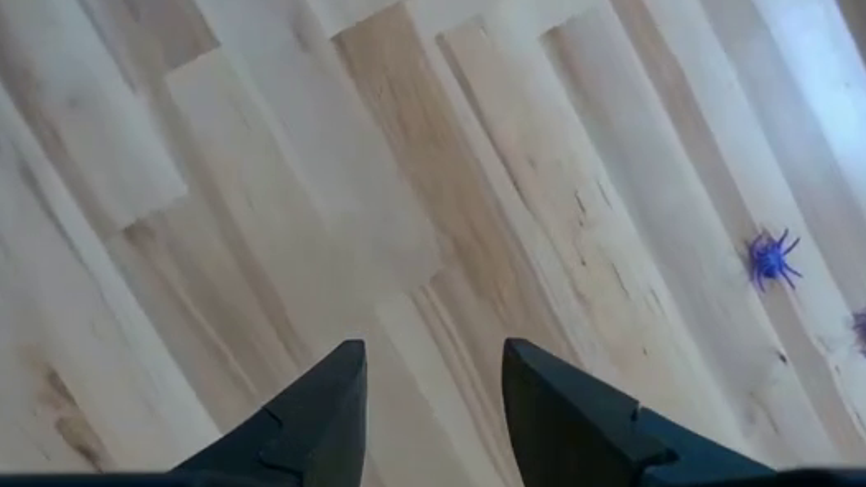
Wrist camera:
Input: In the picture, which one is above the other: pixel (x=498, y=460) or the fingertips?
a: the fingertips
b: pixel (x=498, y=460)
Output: a
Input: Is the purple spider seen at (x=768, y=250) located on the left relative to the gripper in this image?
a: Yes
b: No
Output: b
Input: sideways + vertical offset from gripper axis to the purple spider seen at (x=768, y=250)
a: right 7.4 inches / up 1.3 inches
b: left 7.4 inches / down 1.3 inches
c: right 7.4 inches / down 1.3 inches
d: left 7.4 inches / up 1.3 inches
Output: c
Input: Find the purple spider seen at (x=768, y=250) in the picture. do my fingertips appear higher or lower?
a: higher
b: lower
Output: b
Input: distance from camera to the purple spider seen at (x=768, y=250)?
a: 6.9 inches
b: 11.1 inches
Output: b
